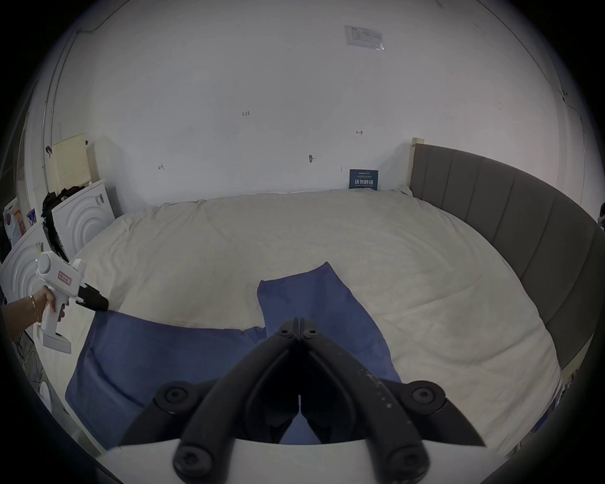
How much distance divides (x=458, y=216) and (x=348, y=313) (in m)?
0.615

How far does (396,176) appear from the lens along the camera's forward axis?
950 millimetres

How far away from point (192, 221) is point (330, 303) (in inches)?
25.61

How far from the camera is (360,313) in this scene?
0.926ft

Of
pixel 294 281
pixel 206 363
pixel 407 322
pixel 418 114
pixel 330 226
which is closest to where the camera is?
pixel 206 363

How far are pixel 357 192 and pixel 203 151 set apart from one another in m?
0.902

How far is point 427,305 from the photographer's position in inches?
10.94

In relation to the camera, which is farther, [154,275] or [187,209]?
[187,209]

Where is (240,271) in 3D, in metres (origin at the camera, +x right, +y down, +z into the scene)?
(-0.144, 0.066, 0.396)

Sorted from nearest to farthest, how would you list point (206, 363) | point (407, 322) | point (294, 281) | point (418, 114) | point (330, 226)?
point (206, 363) < point (407, 322) < point (294, 281) < point (330, 226) < point (418, 114)

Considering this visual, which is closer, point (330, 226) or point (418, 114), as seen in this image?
point (330, 226)

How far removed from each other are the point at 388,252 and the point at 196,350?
46.9cm

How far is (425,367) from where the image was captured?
0.185 meters

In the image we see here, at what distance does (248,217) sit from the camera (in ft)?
2.155

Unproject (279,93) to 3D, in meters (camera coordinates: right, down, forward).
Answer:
(-0.118, -0.778, 0.715)

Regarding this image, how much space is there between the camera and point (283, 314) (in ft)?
0.973

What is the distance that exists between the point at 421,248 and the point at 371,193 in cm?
51.8

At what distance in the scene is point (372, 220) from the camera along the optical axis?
23.10 inches

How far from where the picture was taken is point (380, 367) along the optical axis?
19.8 centimetres

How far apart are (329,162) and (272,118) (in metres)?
0.396

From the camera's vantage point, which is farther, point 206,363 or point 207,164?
point 207,164

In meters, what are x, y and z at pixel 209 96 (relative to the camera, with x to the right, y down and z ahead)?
(-0.518, -0.811, 0.687)

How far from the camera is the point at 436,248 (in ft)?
1.371
